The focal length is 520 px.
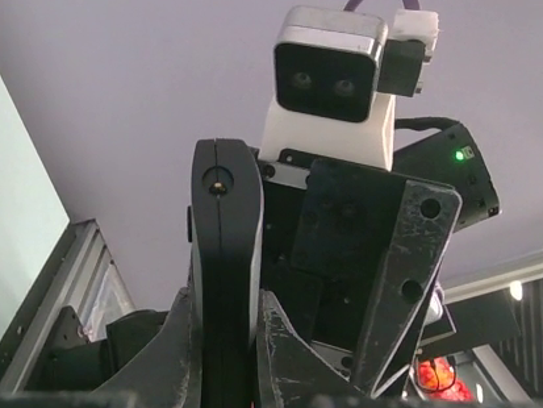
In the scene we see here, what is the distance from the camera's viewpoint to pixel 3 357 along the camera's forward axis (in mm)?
463

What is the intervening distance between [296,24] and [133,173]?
1.952ft

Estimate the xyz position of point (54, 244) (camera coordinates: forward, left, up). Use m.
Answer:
(0.636, 0.277, -0.051)

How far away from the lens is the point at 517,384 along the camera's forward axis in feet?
15.320

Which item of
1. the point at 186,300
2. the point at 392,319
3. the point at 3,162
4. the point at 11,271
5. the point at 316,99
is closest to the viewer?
the point at 186,300

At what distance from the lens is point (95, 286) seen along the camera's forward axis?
2.327 ft

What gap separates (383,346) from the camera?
0.187 metres

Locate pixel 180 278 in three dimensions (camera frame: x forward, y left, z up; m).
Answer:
(0.847, 0.152, -0.124)

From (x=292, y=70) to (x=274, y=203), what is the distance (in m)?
0.059

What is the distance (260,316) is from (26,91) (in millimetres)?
681

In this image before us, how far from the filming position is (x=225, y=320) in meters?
0.094

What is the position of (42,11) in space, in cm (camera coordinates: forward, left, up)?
(64.9, 29.5, 24.9)

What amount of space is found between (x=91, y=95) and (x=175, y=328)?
66.2 cm

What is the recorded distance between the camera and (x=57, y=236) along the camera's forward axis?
2.135 feet

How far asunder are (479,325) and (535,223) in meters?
0.266

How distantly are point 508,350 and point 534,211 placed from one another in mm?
4401

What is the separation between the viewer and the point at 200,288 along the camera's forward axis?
3.61 inches

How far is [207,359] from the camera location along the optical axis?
0.315 feet

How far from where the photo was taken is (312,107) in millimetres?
227

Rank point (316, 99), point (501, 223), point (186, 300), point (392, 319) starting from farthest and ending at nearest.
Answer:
1. point (501, 223)
2. point (316, 99)
3. point (392, 319)
4. point (186, 300)

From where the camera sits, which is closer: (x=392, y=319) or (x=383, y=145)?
(x=392, y=319)

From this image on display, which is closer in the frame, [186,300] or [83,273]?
[186,300]

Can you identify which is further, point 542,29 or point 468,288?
point 468,288
